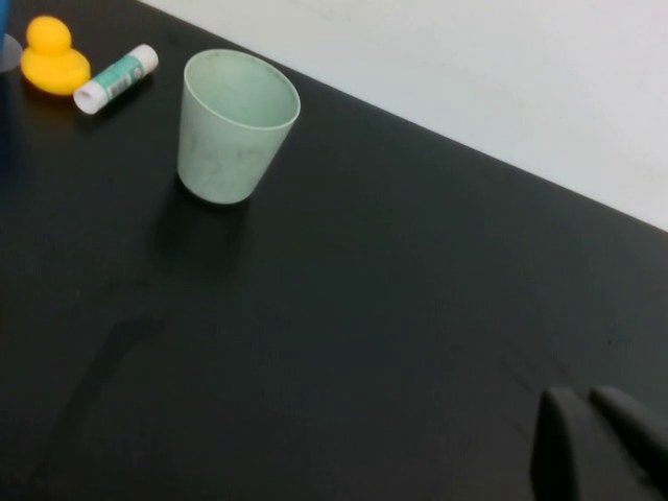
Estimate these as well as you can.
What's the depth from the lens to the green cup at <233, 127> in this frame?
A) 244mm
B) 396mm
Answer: B)
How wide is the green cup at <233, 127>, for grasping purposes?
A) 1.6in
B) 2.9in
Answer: B)
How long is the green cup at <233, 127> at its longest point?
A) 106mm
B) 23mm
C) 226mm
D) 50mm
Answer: A)
